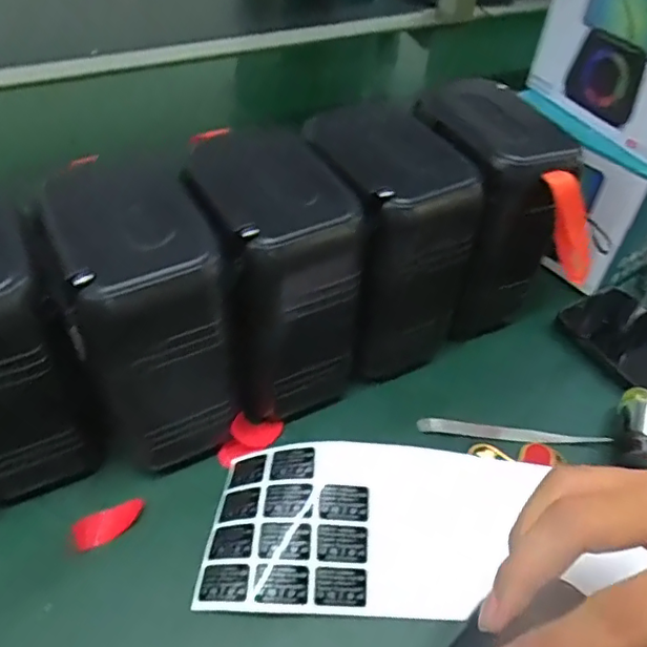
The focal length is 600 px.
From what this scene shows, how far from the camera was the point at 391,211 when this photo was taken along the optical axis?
0.321 m

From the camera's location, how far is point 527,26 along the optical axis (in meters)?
0.897

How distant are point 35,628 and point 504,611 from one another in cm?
23.4

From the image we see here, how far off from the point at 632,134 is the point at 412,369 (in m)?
0.238

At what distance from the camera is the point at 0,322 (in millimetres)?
262

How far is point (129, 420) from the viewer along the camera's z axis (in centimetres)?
33.2

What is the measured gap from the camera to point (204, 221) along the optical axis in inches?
11.47

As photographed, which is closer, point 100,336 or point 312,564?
point 100,336

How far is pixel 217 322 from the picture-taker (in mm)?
298

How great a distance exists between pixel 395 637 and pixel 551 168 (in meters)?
0.277

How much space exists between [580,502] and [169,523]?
9.03 inches

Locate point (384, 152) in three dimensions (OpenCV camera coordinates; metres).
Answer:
(0.039, -0.108, 0.379)

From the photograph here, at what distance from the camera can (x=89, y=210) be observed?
12.11 inches

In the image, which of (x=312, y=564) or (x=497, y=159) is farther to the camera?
(x=497, y=159)

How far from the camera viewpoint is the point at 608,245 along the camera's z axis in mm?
460

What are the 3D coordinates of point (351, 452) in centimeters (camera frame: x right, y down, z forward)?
(1.6, 7.4, 34.3)

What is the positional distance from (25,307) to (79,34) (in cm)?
96.8

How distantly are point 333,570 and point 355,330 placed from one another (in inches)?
5.35

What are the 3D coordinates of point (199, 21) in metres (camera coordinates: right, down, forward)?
(-0.212, -0.515, 1.020)

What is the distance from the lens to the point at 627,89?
16.66 inches

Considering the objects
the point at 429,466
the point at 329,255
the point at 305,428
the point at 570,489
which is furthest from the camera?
the point at 305,428

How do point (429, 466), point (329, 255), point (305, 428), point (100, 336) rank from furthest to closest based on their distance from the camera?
1. point (305, 428)
2. point (429, 466)
3. point (329, 255)
4. point (100, 336)
